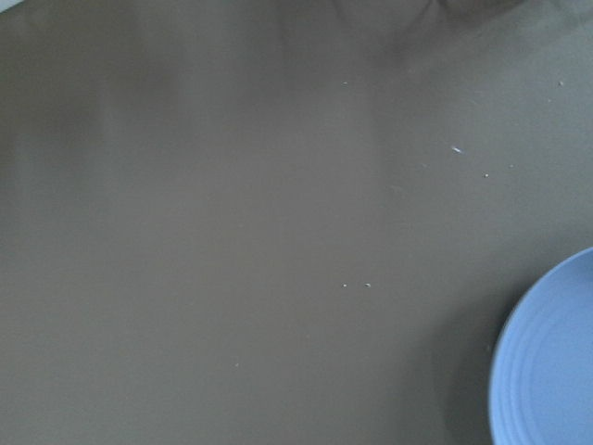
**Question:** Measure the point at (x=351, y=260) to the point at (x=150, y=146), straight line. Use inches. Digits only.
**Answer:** 6.1

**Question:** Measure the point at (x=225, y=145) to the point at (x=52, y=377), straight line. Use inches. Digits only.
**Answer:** 7.3

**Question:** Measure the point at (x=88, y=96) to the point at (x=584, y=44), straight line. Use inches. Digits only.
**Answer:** 14.4

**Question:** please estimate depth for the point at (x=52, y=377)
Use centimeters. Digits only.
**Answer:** 27.2

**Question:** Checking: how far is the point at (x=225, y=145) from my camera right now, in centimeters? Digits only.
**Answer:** 29.2

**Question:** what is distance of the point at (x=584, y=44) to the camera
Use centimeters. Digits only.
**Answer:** 32.7

